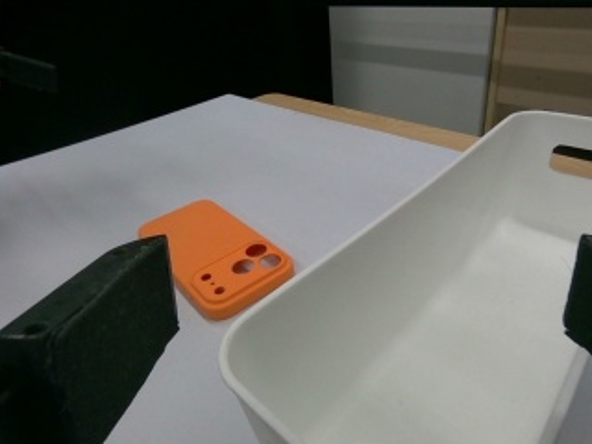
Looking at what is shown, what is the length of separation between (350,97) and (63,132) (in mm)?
1189

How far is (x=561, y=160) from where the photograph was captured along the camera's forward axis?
43.2 centimetres

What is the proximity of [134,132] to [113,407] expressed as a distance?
628 mm

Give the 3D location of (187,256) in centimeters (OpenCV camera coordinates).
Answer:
(-8.4, 2.7, 32.7)

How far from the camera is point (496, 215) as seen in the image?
302 millimetres

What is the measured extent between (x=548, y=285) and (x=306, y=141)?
1.127 feet

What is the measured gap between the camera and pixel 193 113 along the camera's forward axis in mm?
685

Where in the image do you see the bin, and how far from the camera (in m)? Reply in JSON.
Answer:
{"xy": [459, 298], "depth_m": 0.258}

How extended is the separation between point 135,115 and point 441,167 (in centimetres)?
101.4

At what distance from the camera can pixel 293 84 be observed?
4.997ft

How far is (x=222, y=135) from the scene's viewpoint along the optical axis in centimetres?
57.8

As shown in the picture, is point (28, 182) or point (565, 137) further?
point (28, 182)

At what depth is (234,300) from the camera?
275 mm

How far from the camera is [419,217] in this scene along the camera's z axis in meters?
0.210

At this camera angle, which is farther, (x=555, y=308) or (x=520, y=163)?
(x=520, y=163)

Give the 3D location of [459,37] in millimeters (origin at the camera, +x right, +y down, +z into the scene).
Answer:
(576, -648, 1358)

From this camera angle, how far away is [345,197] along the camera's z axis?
0.394m

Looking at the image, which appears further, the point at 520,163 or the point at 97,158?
the point at 97,158
